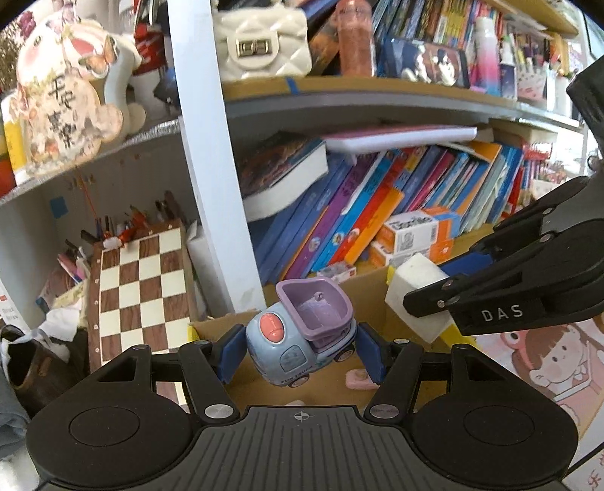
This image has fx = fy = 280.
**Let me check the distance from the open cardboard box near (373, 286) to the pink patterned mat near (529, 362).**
Around 26.4 centimeters

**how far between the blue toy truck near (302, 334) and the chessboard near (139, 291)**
Around 26.5 centimeters

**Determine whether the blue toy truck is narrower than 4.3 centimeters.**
Nope

